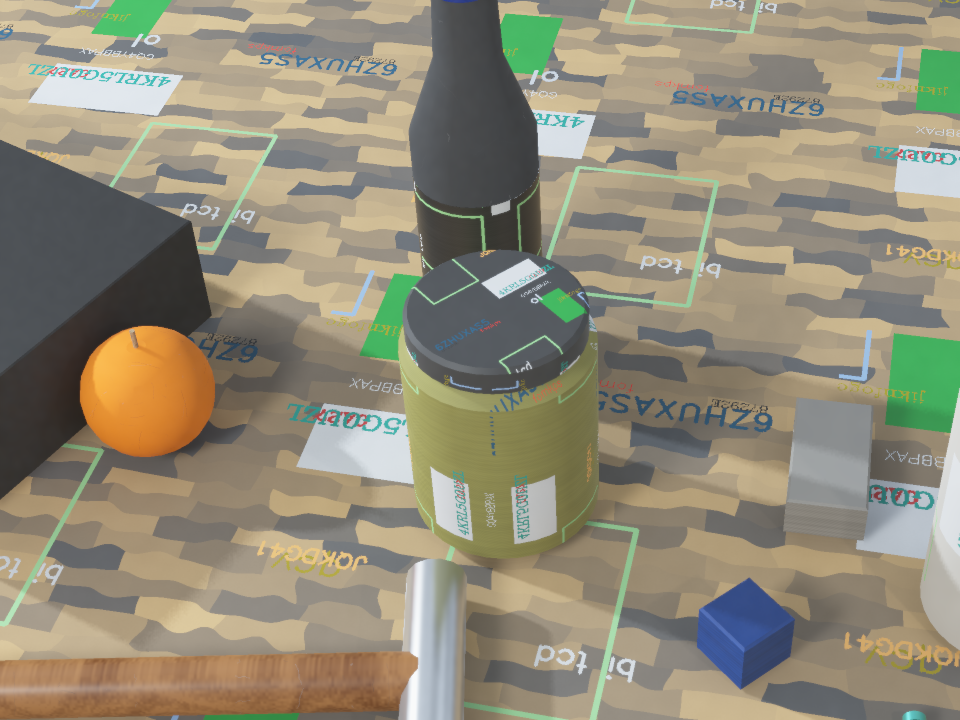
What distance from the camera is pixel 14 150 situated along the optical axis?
2.972ft

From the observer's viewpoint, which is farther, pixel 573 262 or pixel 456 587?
pixel 573 262

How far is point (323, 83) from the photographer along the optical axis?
105.5 cm

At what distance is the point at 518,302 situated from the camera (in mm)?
712

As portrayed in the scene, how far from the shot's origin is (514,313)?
0.707 m

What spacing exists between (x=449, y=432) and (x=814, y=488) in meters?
0.173

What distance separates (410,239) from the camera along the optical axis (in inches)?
36.90

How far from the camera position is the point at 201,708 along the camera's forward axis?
69.7cm

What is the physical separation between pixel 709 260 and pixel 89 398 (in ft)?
1.114

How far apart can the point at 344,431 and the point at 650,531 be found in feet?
0.535

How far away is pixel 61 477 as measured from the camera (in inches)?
32.19

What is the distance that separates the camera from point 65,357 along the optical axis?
0.810 metres

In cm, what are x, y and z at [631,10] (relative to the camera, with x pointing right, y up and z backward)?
(10.0, 23.0, -109.8)

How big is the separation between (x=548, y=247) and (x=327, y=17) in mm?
286

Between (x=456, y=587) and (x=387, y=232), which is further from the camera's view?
(x=387, y=232)

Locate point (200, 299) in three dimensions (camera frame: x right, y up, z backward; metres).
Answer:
(-0.148, 0.032, -0.884)
